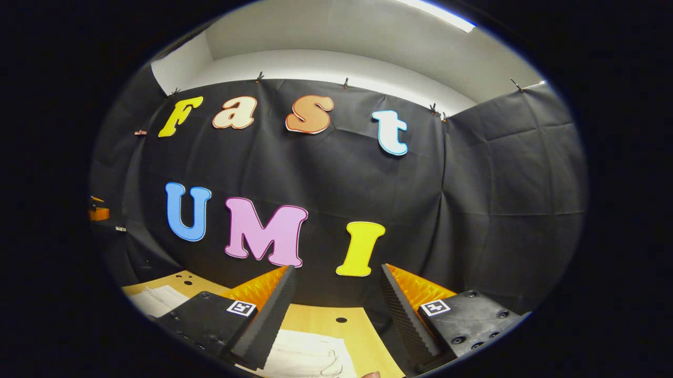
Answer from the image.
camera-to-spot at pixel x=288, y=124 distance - 71.0cm
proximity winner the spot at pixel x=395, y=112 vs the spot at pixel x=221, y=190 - the spot at pixel x=221, y=190
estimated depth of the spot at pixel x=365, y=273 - 69.8cm
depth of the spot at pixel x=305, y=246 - 67.2cm
